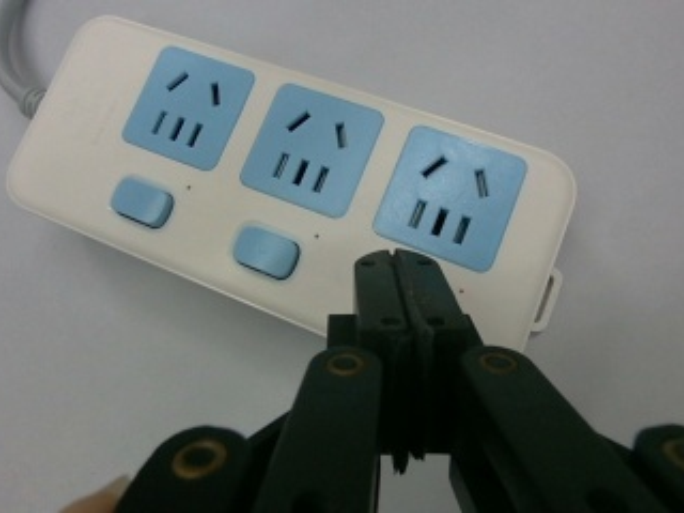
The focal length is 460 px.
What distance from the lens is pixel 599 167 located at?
0.498ft

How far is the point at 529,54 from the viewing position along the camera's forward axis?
162 mm

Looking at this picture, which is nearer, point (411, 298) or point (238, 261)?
point (411, 298)

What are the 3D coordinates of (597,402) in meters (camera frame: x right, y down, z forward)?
(0.079, 0.045, 0.140)

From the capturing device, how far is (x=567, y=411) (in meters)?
0.060

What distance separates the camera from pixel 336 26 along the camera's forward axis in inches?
6.85

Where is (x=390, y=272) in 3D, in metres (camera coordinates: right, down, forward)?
(0.010, 0.003, 0.096)

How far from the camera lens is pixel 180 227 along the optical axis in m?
0.137

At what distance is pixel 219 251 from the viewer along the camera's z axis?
0.134 m

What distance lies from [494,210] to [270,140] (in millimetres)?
67

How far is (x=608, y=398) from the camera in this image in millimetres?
140

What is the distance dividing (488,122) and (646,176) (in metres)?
0.054

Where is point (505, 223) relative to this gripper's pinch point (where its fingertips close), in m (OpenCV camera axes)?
(0.031, -0.015, 0.011)

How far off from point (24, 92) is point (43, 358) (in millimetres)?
94

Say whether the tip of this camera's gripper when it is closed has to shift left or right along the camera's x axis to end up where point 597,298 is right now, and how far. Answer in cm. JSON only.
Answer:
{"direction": "right", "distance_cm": 6.8}

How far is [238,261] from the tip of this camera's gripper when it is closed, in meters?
0.046

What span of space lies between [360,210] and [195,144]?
2.15 inches

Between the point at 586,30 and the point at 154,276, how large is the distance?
17.7 cm

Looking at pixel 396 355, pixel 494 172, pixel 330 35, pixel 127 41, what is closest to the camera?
pixel 396 355

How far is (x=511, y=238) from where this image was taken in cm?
12.3

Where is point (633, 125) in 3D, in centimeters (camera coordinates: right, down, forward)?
(9.8, -4.4, 15.3)

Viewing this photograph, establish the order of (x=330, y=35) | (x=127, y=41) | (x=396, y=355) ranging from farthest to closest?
1. (x=330, y=35)
2. (x=127, y=41)
3. (x=396, y=355)

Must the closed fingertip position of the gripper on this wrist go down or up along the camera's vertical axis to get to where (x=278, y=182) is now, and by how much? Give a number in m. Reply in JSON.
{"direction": "up", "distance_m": 0.028}

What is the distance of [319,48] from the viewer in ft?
0.569

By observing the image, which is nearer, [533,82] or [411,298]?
[411,298]

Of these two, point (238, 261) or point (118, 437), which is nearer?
point (238, 261)

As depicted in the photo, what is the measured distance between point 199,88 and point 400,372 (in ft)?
0.364
